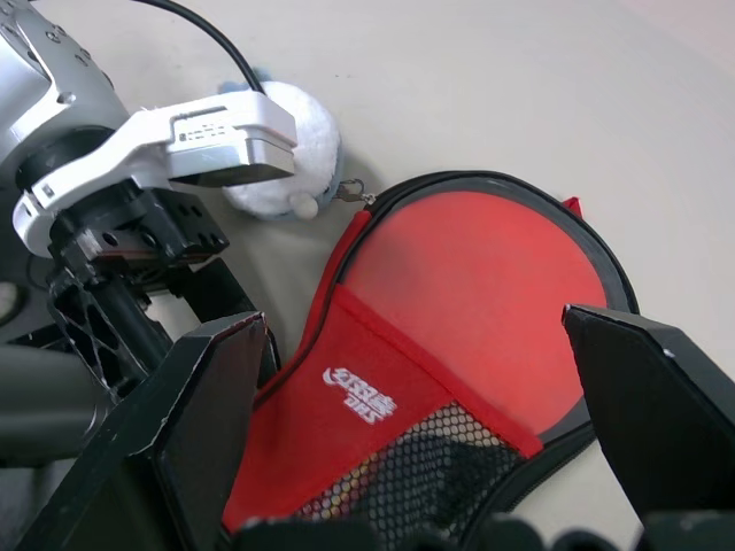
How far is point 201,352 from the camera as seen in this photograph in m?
0.074

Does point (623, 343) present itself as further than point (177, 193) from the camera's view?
No

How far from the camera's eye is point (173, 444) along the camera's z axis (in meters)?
0.060

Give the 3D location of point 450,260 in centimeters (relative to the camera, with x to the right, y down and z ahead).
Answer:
(5.2, -0.9, 26.6)

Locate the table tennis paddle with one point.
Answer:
[482, 277]

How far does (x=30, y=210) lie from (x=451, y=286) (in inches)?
7.79

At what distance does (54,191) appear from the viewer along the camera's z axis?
0.154m

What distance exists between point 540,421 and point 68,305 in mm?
217

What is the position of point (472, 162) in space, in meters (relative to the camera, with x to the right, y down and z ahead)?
(0.078, -0.080, 0.318)

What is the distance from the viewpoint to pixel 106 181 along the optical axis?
0.156m

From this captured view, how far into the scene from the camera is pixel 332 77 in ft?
1.122

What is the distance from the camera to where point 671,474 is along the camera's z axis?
6.8 centimetres

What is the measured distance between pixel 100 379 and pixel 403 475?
13.2cm

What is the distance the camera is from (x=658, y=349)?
72 mm

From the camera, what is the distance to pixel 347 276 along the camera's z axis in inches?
9.89

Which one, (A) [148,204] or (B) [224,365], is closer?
(B) [224,365]

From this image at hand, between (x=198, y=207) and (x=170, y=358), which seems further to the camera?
(x=198, y=207)

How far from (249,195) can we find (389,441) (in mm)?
150
